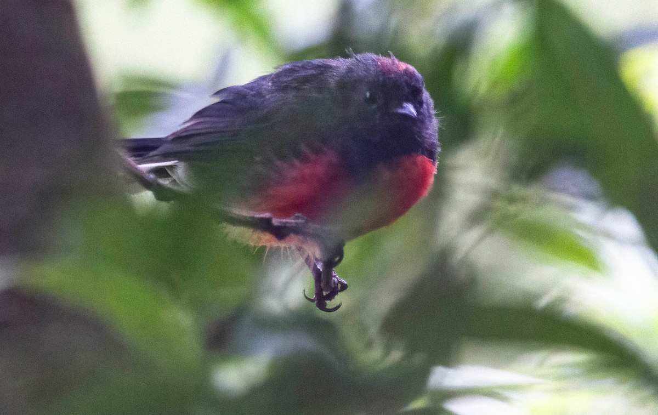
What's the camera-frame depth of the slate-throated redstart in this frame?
0.258 m
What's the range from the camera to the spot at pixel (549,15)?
0.208 m
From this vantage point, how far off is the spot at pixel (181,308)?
0.163 m
